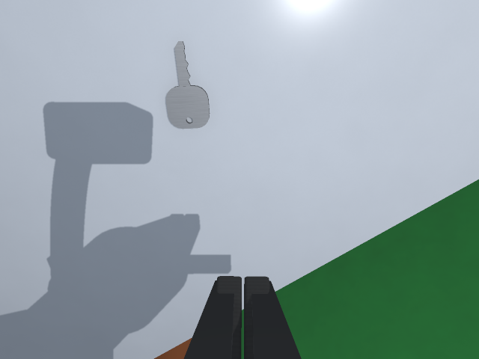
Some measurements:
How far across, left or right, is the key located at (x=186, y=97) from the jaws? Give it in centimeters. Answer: Left 3.3 cm.
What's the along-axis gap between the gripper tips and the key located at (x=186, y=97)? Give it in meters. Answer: Approximately 0.098 m.
